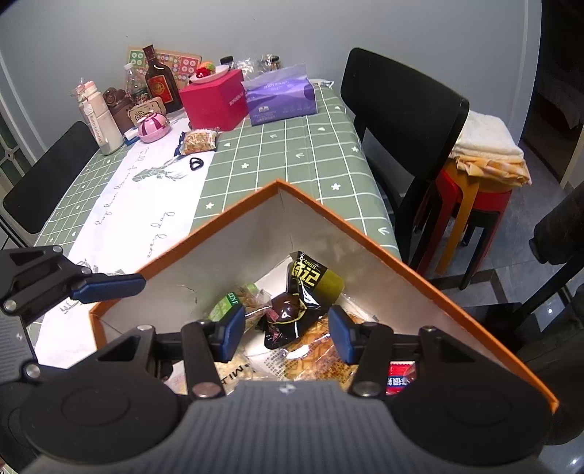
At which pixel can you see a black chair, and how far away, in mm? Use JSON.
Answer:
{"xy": [402, 120], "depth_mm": 449}

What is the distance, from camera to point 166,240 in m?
0.388

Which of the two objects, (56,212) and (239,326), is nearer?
(239,326)

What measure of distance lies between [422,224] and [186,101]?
90.6cm

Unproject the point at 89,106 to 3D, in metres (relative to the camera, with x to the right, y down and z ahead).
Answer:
(-0.553, -0.389, 0.537)

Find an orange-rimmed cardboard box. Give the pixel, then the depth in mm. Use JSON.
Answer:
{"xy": [363, 239], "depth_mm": 190}

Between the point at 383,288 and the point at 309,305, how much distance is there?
0.241 ft

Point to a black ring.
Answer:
(196, 163)

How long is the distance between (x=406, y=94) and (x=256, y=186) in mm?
334

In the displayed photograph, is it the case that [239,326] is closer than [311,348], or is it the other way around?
[239,326]

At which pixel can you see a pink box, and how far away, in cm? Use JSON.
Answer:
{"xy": [215, 100], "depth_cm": 52.1}

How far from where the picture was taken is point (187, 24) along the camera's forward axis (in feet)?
1.902

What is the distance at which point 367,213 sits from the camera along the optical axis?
35.6 centimetres

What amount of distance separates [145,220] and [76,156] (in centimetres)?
57.2

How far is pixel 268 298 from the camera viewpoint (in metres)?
0.270

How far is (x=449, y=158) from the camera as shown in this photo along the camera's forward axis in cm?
67.6

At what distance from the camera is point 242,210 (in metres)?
0.239

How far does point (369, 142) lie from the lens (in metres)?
0.748

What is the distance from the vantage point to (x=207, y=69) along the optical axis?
509 mm

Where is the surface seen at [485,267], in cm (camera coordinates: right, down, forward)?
(92.3, 10.0, 103.0)

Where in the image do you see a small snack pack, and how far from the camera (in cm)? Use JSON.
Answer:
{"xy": [199, 140], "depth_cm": 52.0}

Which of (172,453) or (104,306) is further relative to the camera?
(104,306)

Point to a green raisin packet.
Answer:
(228, 305)
